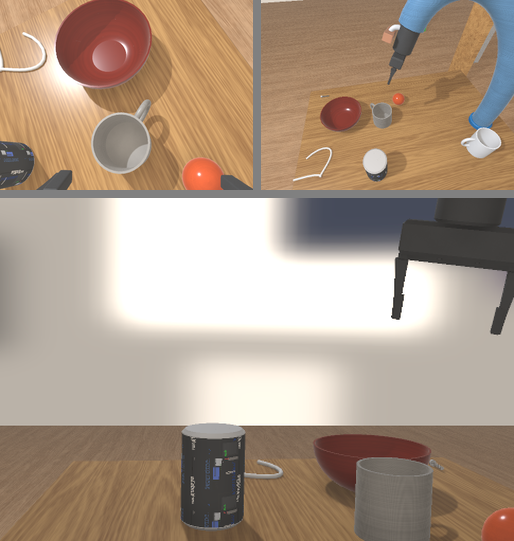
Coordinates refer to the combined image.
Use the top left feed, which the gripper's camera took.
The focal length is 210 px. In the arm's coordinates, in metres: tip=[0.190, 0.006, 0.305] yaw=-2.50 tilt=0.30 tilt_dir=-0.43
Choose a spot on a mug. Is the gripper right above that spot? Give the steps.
Mug: at (122, 141)
Spot straight below the gripper: (153, 162)
Error right in the image ≈ -0.053 m
Error up in the image ≈ 0.033 m
Image right, in the arm's axes = (cos(yaw), sin(yaw)) = (cos(-2.50), sin(-2.50)) = (-0.801, -0.598)
Image up, in the arm's axes = (-sin(yaw), cos(yaw)) = (0.598, -0.801)
Move = error right × image right + error up × image up = -0.053 × (-0.801, -0.598) + 0.033 × (0.598, -0.801) = (0.062, 0.005) m
Goal = tip + move = (0.190, 0.006) + (0.062, 0.005) = (0.252, 0.011) m
Length of the move = √(0.062² + 0.005²) = 0.062 m
Lined up (within 0.02 m)? 0.062 ≥ 0.02, so no
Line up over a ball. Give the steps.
Ball: at (202, 175)
Spot straight below the gripper: (153, 162)
Error right in the image ≈ 0.066 m
Error up in the image ≈ -0.012 m
Image right, in the arm's axes = (cos(yaw), sin(yaw)) = (cos(-2.50), sin(-2.50)) = (-0.801, -0.598)
Image up, in the arm's axes = (-sin(yaw), cos(yaw)) = (0.598, -0.801)
Move = error right × image right + error up × image up = 0.066 × (-0.801, -0.598) + (-0.012) × (0.598, -0.801) = (-0.060, -0.030) m
Goal = tip + move = (0.190, 0.006) + (-0.060, -0.030) = (0.130, -0.024) m
Length of the move = √((-0.060)² + (-0.030)²) = 0.067 m
Lined up already (within 0.02 m)? 0.067 ≥ 0.02, so no
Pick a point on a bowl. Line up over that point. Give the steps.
Bowl: at (103, 43)
Spot straight below the gripper: (153, 162)
Error right in the image ≈ -0.098 m
Error up in the image ≈ 0.223 m
Image right, in the arm's axes = (cos(yaw), sin(yaw)) = (cos(-2.50), sin(-2.50)) = (-0.801, -0.598)
Image up, in the arm's axes = (-sin(yaw), cos(yaw)) = (0.598, -0.801)
Move = error right × image right + error up × image up = -0.098 × (-0.801, -0.598) + 0.223 × (0.598, -0.801) = (0.212, -0.120) m
Goal = tip + move = (0.190, 0.006) + (0.212, -0.120) = (0.402, -0.114) m
Length of the move = √(0.212² + (-0.120)²) = 0.244 m
Lined up already (within 0.02 m)? 0.244 ≥ 0.02, so no
